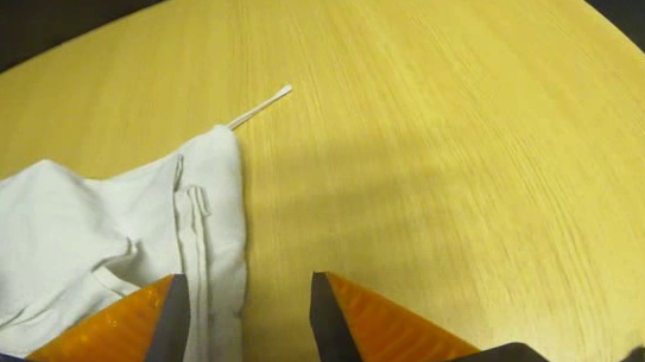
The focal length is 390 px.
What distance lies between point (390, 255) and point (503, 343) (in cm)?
11.2

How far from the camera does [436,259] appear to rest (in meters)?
0.26

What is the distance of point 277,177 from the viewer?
12.63 inches

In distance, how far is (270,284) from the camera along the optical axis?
0.27 m

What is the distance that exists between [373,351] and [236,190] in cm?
21.8

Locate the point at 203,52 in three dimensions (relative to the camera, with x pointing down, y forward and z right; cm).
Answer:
(-18.8, 44.9, -15.1)

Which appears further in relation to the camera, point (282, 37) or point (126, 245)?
point (282, 37)

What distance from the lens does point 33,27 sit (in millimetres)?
493

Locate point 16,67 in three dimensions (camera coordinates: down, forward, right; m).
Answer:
(-0.260, 0.590, -0.657)

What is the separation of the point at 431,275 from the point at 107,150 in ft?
1.19

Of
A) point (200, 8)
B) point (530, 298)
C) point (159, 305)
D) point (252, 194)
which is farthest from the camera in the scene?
point (200, 8)

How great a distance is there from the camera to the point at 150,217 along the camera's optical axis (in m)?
0.30

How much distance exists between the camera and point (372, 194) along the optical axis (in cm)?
29.5

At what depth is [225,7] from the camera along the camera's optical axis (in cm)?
50.4

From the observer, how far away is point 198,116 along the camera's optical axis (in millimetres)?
383

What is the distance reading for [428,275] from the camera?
0.25 m

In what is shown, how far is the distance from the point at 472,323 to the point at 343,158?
18.1cm

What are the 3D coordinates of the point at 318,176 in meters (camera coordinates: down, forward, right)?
(-0.004, 0.313, -0.003)

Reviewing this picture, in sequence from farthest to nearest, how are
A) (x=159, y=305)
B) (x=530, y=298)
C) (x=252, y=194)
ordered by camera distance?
(x=252, y=194)
(x=530, y=298)
(x=159, y=305)

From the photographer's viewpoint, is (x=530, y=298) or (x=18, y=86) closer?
(x=530, y=298)

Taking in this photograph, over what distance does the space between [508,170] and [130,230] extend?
31.4cm

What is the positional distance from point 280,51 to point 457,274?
0.33 m
